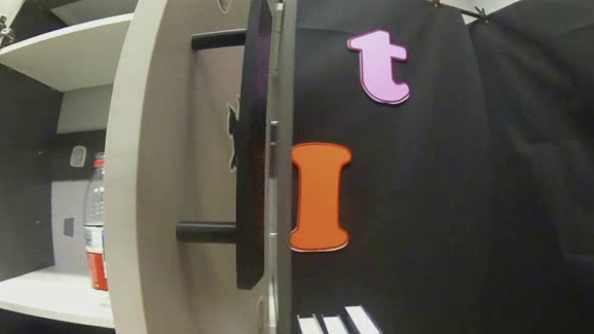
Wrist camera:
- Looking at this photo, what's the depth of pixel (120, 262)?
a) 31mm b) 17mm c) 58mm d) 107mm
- d
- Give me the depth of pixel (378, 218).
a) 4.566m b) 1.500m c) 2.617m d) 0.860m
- d
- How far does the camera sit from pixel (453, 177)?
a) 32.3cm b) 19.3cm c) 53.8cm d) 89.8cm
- d
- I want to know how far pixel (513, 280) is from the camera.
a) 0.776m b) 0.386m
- a
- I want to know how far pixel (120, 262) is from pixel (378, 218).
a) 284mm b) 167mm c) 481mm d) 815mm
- d
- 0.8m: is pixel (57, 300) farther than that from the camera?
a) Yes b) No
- b
